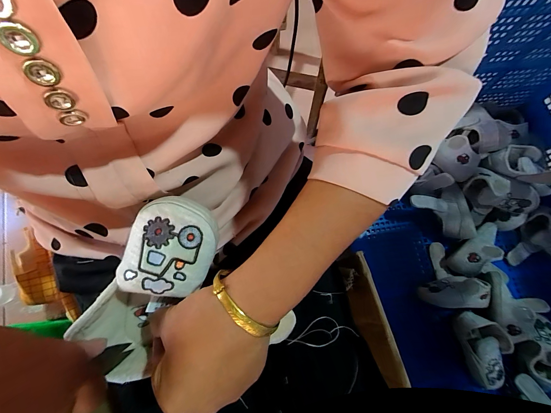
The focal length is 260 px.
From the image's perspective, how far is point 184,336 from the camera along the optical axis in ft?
0.53

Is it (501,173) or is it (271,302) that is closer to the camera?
(271,302)

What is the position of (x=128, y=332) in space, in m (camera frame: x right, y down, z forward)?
(-0.135, 0.115, 0.237)

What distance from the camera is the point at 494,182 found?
58.4 cm

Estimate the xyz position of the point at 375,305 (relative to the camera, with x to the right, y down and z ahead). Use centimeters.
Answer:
(14.0, 13.9, 36.1)

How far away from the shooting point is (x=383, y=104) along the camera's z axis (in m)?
0.15

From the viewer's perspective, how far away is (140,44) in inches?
4.93

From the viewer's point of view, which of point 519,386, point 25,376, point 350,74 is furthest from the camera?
point 519,386

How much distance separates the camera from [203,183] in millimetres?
243

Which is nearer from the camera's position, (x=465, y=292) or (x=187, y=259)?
(x=187, y=259)

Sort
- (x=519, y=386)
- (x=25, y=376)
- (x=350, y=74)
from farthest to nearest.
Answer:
(x=519, y=386) → (x=350, y=74) → (x=25, y=376)

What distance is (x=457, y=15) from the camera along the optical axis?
0.14 metres

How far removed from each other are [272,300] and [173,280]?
8.5cm

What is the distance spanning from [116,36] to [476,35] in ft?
0.64

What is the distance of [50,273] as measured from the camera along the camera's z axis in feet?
1.20

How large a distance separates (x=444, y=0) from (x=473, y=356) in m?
0.67

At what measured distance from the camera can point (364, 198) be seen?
15.5cm

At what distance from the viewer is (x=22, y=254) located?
35.4cm

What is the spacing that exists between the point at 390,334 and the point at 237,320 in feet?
0.93

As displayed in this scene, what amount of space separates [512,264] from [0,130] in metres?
0.89

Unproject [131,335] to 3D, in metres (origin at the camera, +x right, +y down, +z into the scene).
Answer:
(-0.133, 0.118, 0.238)

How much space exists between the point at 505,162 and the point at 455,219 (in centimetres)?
16.9
